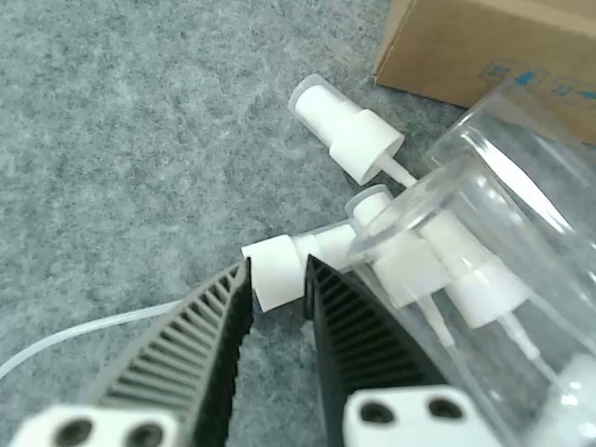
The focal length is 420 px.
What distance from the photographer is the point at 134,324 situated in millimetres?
158

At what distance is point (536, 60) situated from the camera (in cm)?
13.9

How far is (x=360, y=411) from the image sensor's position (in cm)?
7.8

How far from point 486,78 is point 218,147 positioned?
4.19 inches

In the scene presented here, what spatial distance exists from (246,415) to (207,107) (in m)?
0.123

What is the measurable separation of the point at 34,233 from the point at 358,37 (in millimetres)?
156

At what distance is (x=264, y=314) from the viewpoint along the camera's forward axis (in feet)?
0.543

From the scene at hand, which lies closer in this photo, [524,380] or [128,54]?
[524,380]

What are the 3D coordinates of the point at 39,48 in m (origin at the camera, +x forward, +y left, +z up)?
(0.179, 0.111, 0.076)

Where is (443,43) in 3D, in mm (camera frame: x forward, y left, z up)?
(145, -49, 63)

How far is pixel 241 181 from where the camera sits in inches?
6.66

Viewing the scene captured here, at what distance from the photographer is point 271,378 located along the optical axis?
161 mm

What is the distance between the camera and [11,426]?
151 millimetres

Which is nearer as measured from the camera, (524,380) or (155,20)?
(524,380)

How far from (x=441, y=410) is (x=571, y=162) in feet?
0.393

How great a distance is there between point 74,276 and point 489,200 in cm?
15.6

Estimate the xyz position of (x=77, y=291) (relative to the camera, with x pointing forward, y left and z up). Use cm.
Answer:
(16.1, 8.5, -2.4)

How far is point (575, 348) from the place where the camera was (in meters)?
0.142

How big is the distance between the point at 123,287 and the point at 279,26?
4.99 inches

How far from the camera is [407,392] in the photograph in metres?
0.081
